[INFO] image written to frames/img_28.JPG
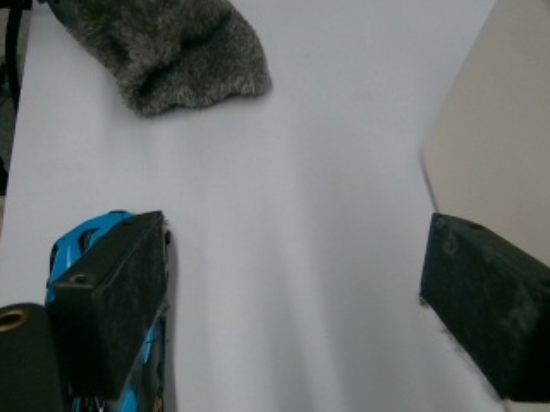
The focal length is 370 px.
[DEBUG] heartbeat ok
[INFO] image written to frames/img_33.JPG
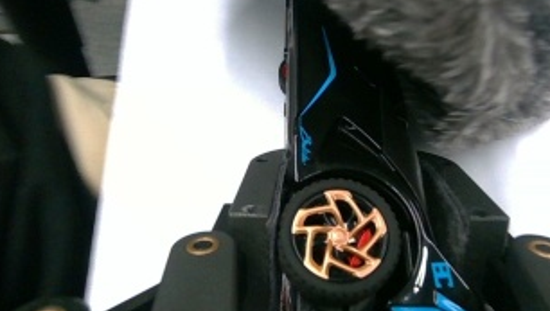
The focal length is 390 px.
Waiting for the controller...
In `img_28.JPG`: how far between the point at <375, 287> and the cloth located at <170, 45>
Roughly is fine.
235 millimeters.
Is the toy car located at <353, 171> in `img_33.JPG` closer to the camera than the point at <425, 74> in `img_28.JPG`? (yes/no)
Yes.
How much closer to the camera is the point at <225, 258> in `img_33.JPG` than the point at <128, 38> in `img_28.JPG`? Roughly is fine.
217 millimeters.
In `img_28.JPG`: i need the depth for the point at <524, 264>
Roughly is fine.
73 millimeters.
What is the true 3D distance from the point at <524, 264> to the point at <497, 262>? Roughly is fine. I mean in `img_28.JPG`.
4 millimeters.
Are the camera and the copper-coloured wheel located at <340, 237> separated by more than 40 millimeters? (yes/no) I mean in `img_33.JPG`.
Yes.
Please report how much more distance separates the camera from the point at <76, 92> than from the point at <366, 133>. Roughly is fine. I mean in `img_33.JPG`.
201 millimeters.
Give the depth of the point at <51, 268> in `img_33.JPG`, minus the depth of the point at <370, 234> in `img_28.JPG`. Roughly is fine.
-34 millimeters.
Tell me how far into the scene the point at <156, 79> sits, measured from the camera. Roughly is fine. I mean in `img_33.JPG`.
175 millimeters.
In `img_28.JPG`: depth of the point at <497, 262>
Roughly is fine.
76 millimeters.
